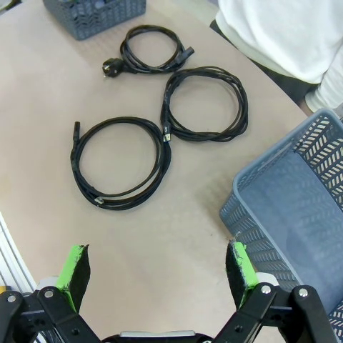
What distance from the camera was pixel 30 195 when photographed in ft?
1.305

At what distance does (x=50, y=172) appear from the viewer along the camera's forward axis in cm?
41.5

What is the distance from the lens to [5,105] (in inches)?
18.20

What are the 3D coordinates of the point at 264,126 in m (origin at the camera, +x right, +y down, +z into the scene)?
(0.178, -0.086, 0.469)

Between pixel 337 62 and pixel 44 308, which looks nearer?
pixel 44 308

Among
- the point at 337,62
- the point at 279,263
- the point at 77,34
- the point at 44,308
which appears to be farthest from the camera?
the point at 77,34

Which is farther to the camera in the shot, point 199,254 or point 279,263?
point 199,254

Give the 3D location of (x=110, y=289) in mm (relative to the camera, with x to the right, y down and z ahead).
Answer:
(-90, 177, 353)

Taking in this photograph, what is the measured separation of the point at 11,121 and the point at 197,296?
18.74 inches

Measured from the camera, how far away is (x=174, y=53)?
52.6 cm

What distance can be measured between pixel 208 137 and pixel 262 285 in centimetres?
36.1

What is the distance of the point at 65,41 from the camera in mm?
535

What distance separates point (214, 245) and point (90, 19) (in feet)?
1.743

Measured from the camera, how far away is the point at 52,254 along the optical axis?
1.199ft

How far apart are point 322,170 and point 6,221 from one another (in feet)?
1.859

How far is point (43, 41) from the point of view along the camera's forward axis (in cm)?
53.6

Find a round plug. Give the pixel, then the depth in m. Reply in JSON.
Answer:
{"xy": [149, 50], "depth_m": 0.528}

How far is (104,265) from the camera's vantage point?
36.5 centimetres
